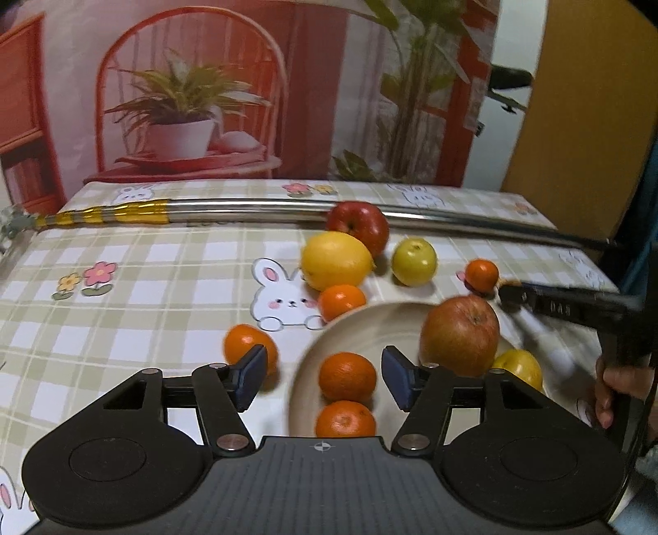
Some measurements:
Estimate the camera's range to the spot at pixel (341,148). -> 0.66 m
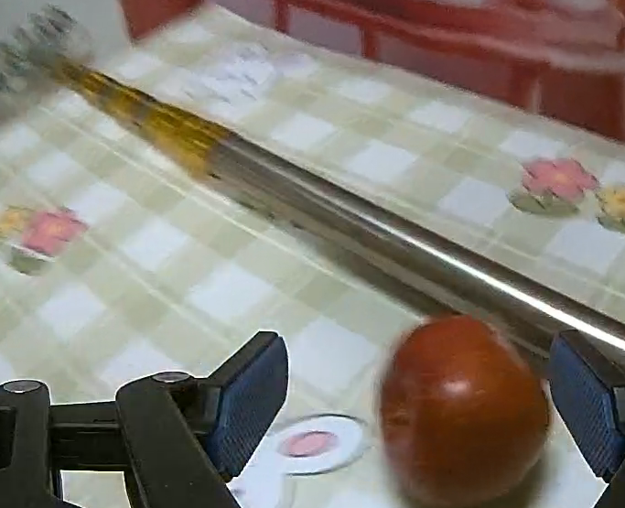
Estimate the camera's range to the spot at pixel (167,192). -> 0.41 m
